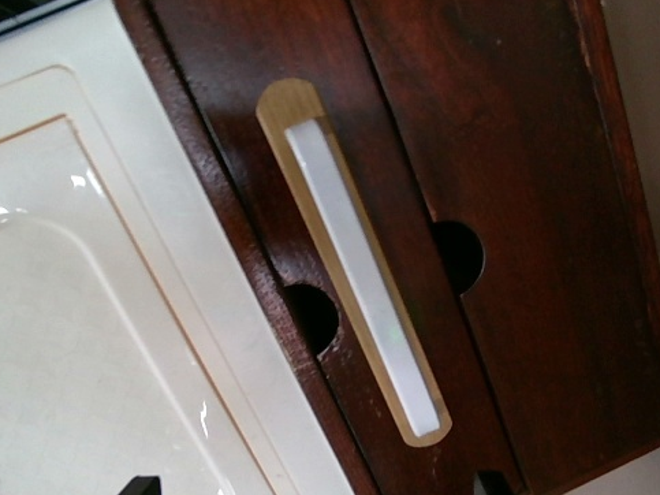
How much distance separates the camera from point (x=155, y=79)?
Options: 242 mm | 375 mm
242 mm
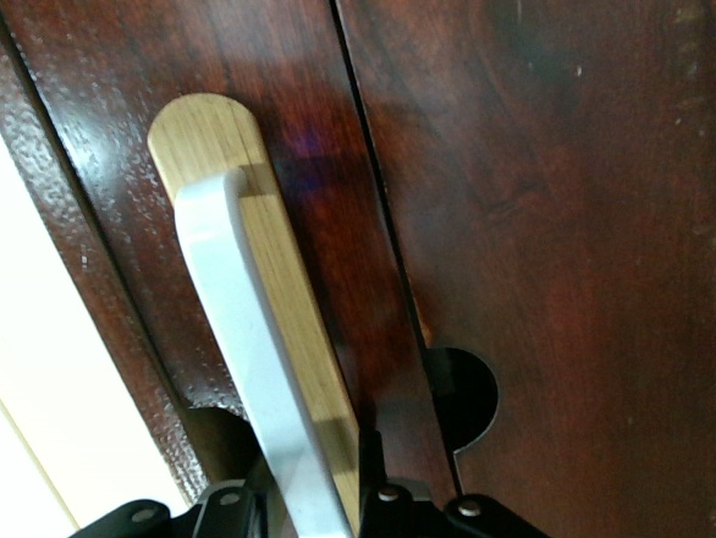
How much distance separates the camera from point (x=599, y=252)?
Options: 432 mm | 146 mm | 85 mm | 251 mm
146 mm
